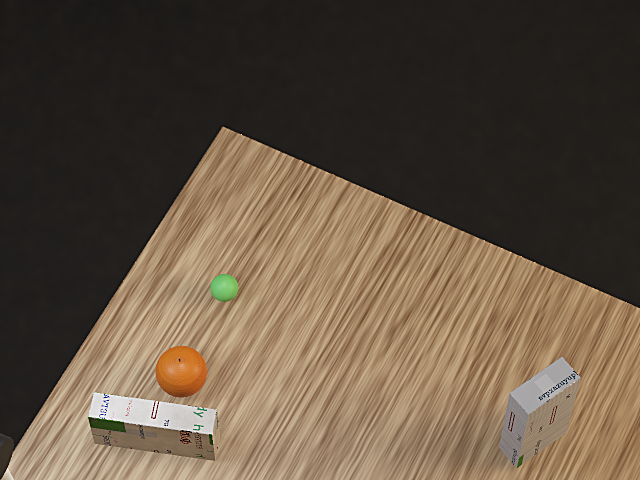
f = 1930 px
Is the ball's width bigger than 0.05 m?
A. No
B. Yes
A
What distance separates the ball from the camera?
A. 2.7 m
B. 1.3 m
C. 0.6 m
D. 5.9 m
A
